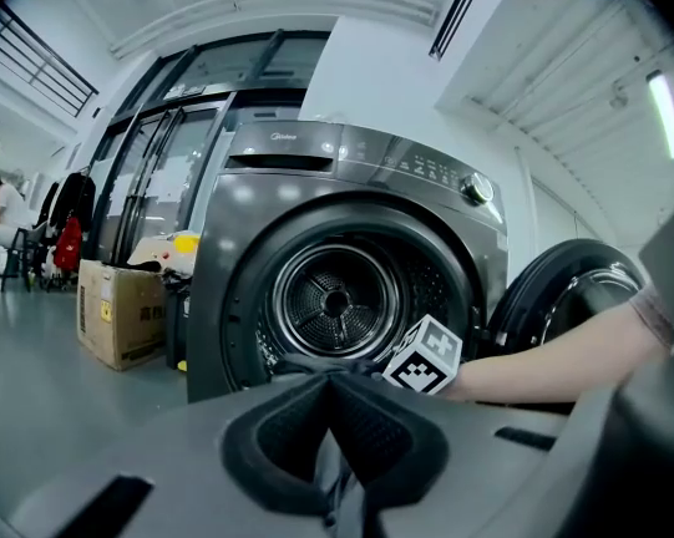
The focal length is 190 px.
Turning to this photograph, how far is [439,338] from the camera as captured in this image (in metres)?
0.216

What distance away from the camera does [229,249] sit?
26.4 centimetres

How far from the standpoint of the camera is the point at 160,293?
781mm

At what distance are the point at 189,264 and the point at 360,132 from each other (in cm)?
88.4

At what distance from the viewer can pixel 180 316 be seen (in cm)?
73.2

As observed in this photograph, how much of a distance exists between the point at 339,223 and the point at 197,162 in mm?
2059

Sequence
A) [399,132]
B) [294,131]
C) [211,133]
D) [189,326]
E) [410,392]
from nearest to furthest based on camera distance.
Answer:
[410,392] < [189,326] < [294,131] < [399,132] < [211,133]

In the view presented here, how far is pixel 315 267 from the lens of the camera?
0.766 metres

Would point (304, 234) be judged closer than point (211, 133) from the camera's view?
Yes

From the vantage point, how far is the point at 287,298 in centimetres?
74.0

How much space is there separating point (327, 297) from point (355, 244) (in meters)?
0.242

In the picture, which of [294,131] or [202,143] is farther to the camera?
[202,143]

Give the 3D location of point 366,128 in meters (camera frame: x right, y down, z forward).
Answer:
(0.057, -0.260, 0.307)

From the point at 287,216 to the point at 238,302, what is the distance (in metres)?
0.156

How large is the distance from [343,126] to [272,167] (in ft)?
0.497

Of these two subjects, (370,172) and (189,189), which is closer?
(370,172)

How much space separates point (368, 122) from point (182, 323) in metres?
1.870

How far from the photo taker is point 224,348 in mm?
255

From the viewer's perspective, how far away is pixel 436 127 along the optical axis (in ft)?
4.564

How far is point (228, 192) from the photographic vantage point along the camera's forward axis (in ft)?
0.894

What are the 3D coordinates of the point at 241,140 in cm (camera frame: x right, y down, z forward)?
(-17.5, -24.6, 29.3)

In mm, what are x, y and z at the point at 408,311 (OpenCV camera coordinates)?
(292, 173, 735)

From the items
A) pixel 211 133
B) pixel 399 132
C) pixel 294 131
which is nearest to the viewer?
pixel 294 131
